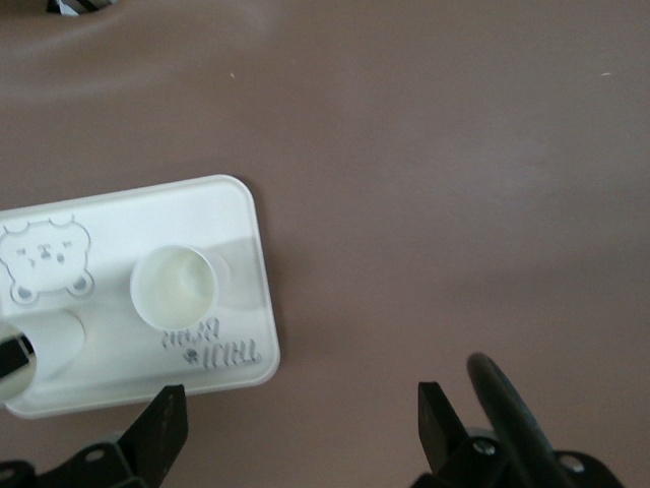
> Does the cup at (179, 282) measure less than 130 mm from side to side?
yes
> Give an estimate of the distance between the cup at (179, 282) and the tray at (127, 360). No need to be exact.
104 mm
